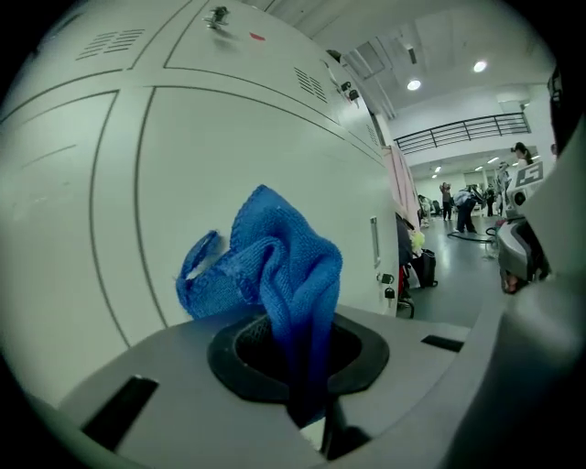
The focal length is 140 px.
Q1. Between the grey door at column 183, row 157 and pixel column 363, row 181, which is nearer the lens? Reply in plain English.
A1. Of the two, pixel column 363, row 181 and the grey door at column 183, row 157, the one nearest the camera is the grey door at column 183, row 157.

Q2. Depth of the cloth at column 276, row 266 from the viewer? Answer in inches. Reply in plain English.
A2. Seen from the camera, the cloth at column 276, row 266 lies at a depth of 2.8 inches.

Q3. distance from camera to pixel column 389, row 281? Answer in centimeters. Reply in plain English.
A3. The camera is separated from pixel column 389, row 281 by 24.8 centimeters.

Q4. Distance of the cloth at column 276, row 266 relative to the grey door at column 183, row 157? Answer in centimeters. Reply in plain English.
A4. Going straight from the grey door at column 183, row 157 to the cloth at column 276, row 266 covers 9.0 centimeters.

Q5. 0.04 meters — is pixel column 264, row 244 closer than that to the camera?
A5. no

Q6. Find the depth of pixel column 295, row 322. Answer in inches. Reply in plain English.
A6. The estimated depth of pixel column 295, row 322 from the camera is 2.6 inches.

